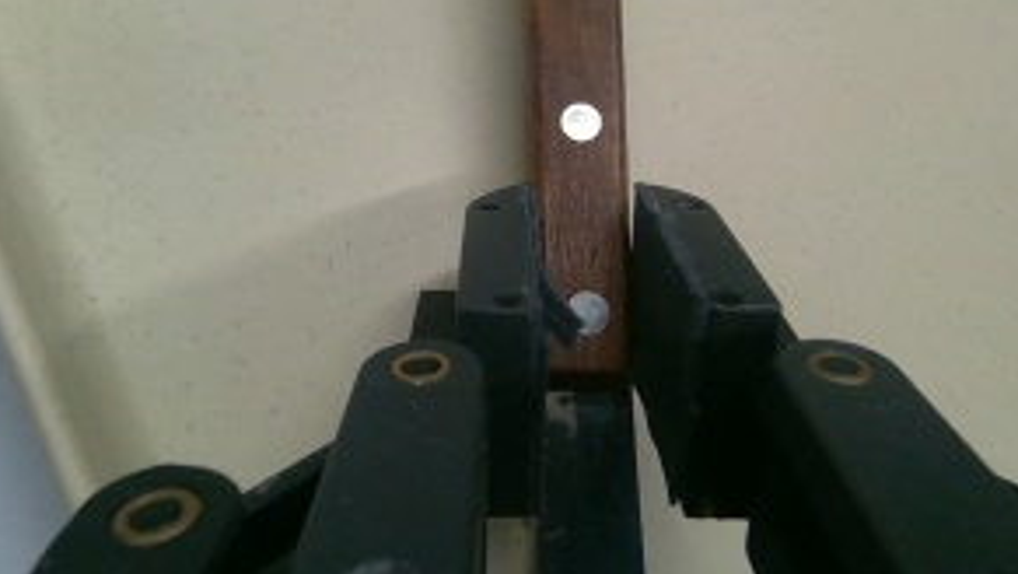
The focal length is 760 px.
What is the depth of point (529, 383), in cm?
7.5
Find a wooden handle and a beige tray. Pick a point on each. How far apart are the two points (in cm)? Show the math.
Wooden handle: at (585, 71), depth ≈ 10.1 cm
Beige tray: at (194, 5), depth ≈ 11.4 cm
Difference in the image plane ≈ 5.9 cm
Depth difference = 11.4 - 10.1 = 1.3 cm
Straight-line distance = √(difference in the image plane² + depth difference²) = √(5.9² + 1.3²) = 6.0 cm
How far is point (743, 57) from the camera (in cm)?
14.9
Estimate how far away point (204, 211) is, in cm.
10.5
